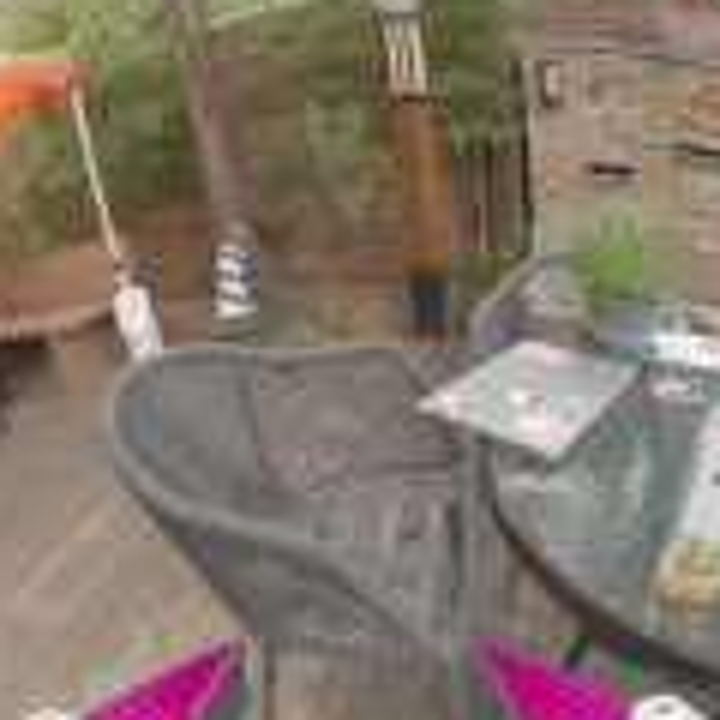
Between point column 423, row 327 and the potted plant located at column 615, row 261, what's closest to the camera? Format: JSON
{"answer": "potted plant located at column 615, row 261"}
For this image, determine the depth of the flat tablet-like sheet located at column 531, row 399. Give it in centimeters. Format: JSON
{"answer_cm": 72.4}
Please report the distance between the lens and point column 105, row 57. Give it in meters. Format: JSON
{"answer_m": 3.020}
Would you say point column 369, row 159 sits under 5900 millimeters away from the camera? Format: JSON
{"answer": true}
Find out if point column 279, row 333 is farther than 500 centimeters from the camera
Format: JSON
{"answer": false}
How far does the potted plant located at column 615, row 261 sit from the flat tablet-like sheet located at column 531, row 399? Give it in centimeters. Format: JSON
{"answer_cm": 31.9}
